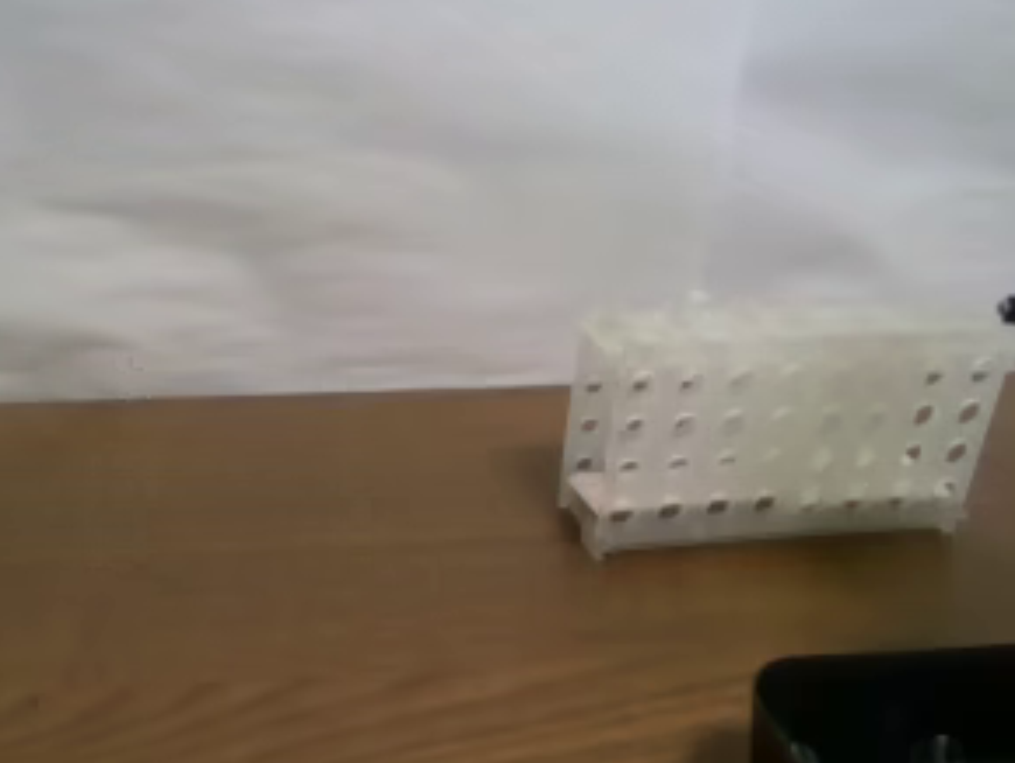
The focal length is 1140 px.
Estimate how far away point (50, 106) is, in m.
0.549
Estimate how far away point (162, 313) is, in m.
0.610
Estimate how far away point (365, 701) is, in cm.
40.2
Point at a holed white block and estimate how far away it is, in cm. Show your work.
Pixel: (789, 428)
Edges: (566, 436), (995, 402)
Apparent span = sqrt((995 - 566)**2 + (436 - 402)**2) = 430 px
True span ~ 18.5 cm
Distance from the camera = focal length * true span / apparent span = 1140 * 18.5 / 430 = 49.0 cm
